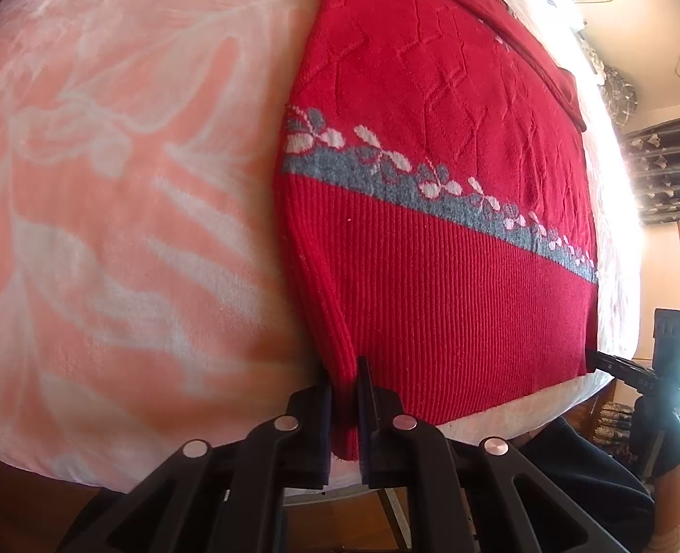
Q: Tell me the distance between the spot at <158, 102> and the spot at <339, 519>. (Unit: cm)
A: Approx. 72.5cm.
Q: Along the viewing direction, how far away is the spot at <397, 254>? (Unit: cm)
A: Approx. 12.8cm.
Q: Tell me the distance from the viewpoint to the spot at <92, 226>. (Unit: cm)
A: Approx. 7.5cm.
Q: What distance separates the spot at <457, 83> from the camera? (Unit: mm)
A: Approx. 161mm.
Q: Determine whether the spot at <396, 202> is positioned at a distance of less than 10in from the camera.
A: Yes.
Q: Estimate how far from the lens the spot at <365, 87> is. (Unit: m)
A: Approx. 0.128m.
